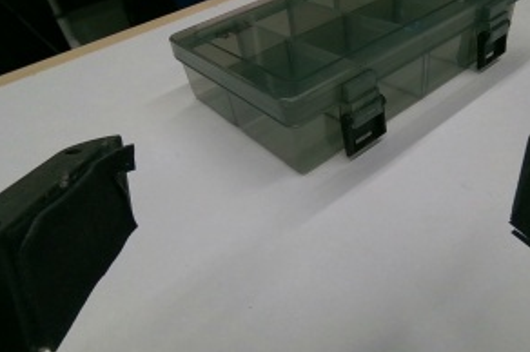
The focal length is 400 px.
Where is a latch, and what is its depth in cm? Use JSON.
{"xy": [362, 107], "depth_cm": 19.3}
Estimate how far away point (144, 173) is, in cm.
22.5
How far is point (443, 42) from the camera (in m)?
0.23
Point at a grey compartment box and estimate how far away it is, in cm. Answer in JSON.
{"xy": [314, 80], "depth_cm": 18.7}
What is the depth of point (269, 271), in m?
0.16
